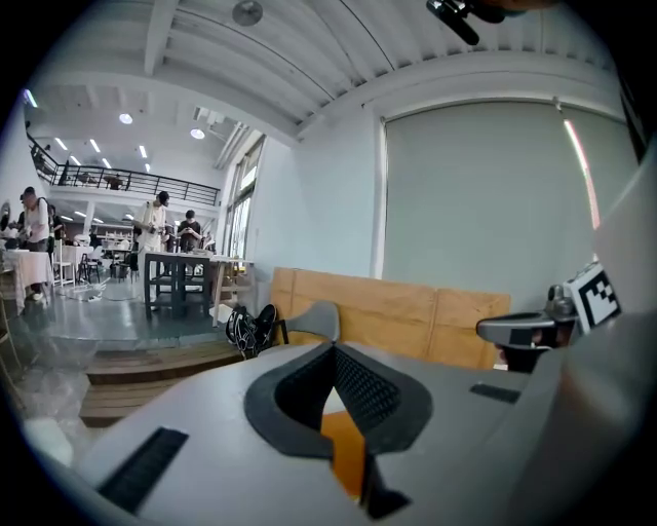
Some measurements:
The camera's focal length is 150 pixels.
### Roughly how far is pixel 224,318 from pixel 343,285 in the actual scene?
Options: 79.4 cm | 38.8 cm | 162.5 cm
162.5 cm

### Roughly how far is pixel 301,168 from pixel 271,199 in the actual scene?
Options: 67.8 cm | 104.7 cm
67.8 cm

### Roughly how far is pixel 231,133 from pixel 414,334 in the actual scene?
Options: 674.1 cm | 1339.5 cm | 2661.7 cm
674.1 cm

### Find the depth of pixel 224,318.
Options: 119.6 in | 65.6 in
65.6 in

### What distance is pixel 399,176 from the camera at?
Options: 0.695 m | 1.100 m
1.100 m

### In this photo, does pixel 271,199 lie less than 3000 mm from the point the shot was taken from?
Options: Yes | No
Yes

